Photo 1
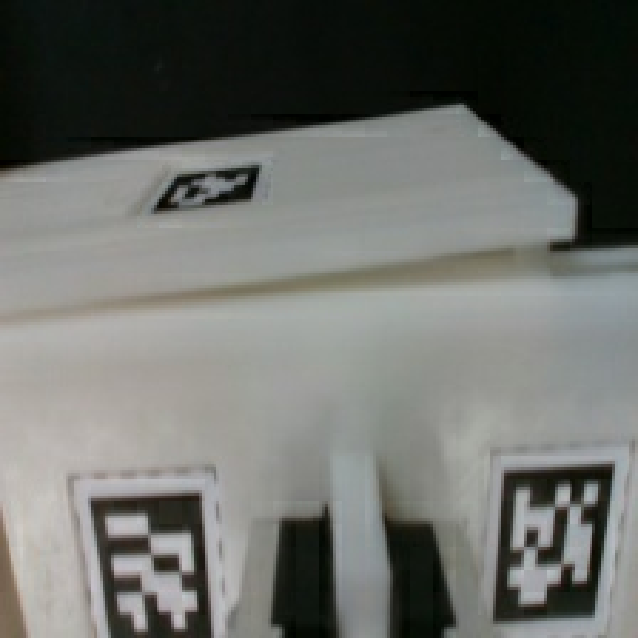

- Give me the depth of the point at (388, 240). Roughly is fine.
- About 7 centimetres.
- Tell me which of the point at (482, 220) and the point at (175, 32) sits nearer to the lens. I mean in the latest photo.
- The point at (482, 220).
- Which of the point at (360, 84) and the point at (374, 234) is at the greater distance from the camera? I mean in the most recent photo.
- The point at (360, 84).
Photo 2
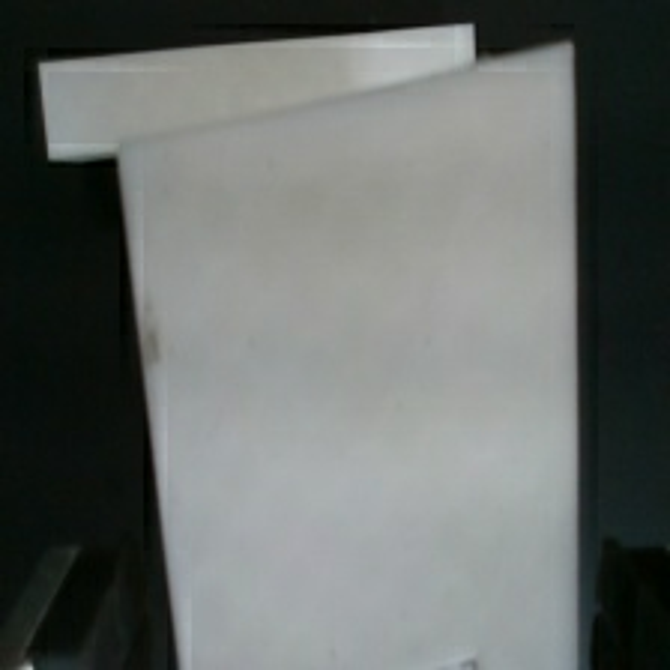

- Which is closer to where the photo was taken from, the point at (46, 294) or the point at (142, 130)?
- The point at (142, 130).
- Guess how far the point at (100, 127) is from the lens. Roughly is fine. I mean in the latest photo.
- About 18 centimetres.
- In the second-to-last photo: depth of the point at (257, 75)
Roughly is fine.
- About 12 centimetres.
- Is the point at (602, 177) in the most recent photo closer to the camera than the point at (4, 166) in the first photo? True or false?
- False.
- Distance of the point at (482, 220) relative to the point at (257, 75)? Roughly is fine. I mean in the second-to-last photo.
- About 7 centimetres.
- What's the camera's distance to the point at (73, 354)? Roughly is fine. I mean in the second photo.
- About 22 centimetres.
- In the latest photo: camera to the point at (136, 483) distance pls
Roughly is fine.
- About 23 centimetres.
